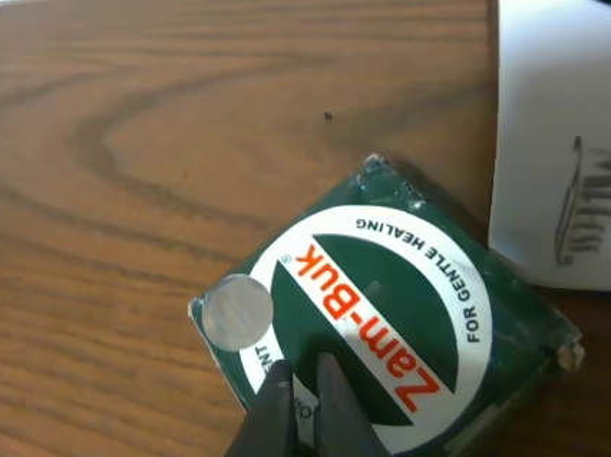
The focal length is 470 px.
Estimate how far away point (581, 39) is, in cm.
7.4
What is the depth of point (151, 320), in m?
0.14
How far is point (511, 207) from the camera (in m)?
0.09
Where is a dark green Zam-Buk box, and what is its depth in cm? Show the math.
Location: (385, 291)
Opposite edges: (293, 223), (470, 441)
Size in pixels = √((470 - 293)² + (441 - 223)²) = 281 px
Actual size ≈ 5.7 cm
Depth = focal length × actual size / size in pixels = 470 × 5.7 / 281 = 9.5 cm
